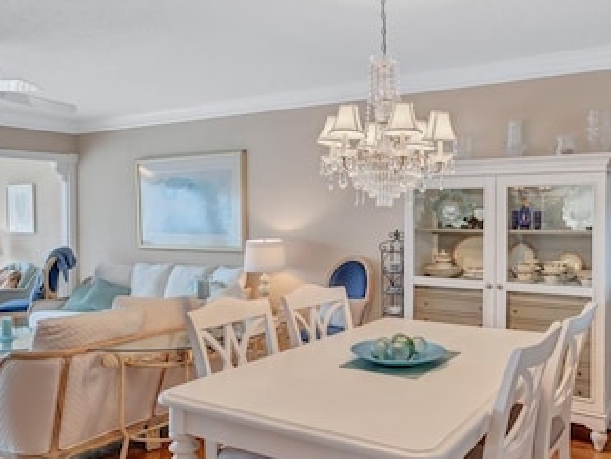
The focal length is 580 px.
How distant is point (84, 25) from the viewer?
10.7 ft

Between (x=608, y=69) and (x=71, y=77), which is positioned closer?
(x=608, y=69)

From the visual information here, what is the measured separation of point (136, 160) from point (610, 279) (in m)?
4.70

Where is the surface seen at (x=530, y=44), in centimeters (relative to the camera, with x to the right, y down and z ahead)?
(136, -111, 336)

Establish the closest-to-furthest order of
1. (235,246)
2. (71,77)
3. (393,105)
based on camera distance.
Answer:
(393,105) → (71,77) → (235,246)

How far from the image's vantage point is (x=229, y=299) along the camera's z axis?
8.73ft

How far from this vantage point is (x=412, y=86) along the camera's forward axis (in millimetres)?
4212

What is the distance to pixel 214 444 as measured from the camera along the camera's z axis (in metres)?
2.20

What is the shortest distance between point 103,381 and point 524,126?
117 inches

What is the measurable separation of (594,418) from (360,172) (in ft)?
6.59

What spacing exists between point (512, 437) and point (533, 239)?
195cm

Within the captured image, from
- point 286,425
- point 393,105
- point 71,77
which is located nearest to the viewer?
point 286,425

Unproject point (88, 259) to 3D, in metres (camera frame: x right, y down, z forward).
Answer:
(-2.37, 0.34, 6.76)

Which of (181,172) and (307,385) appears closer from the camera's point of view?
(307,385)

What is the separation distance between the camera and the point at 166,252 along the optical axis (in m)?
6.02

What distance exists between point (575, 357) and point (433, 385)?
72 cm

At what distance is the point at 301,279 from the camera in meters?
4.91

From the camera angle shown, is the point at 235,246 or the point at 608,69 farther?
the point at 235,246

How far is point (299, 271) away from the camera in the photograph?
492 cm

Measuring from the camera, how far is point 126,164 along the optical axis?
6.30m

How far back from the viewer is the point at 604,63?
338cm

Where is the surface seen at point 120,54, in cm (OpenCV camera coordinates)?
(-115, -111, 383)

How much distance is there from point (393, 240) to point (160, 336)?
72.8 inches
